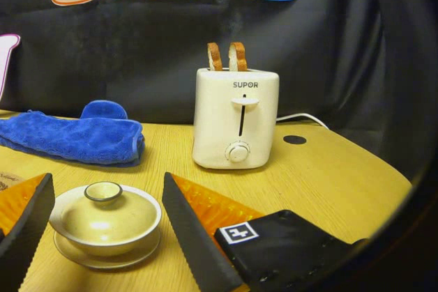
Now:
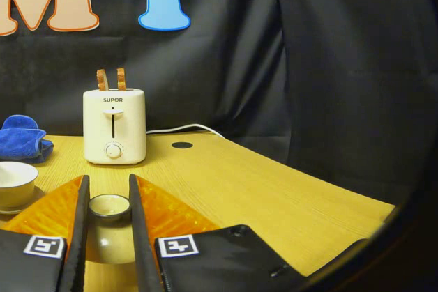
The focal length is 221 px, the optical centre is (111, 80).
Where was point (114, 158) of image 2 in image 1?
[236, 162]
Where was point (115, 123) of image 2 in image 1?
[245, 116]
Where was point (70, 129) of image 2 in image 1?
[156, 116]
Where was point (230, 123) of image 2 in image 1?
[334, 113]
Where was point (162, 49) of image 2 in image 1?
[271, 22]
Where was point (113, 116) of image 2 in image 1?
[244, 106]
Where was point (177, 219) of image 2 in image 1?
on the gripper
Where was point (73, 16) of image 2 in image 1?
out of view
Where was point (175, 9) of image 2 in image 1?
out of view
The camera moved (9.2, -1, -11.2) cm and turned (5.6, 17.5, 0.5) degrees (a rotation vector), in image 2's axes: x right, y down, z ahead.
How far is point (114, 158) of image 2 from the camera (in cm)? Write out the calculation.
Same point in image 1: (236, 162)
Lens distortion: too large to triangulate
Estimated depth ≈ 41.4 cm
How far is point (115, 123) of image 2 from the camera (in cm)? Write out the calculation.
Same point in image 1: (245, 116)
Lens distortion: too large to triangulate
Estimated depth ≈ 42.2 cm
